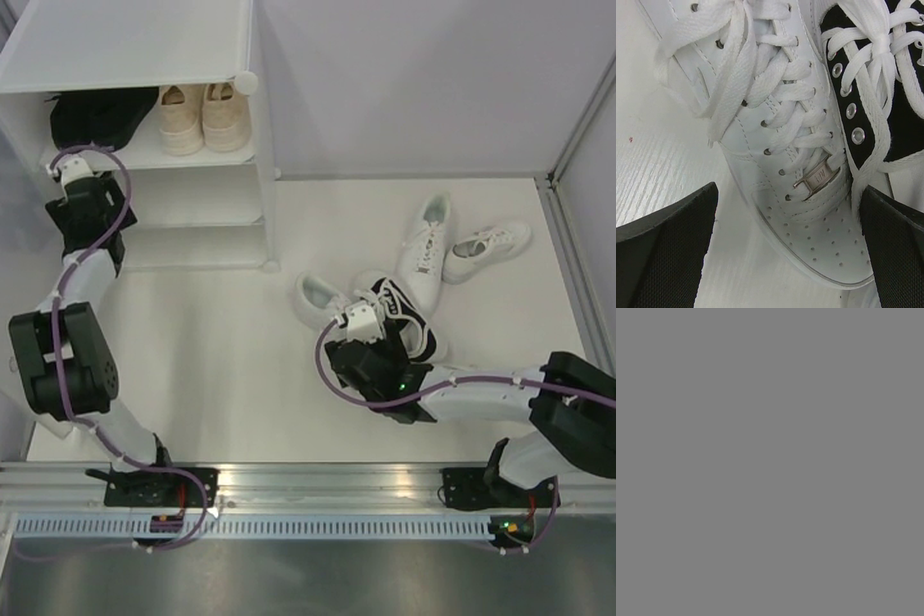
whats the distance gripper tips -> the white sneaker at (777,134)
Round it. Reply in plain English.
The white sneaker at (777,134) sits 2 inches from the gripper's fingertips.
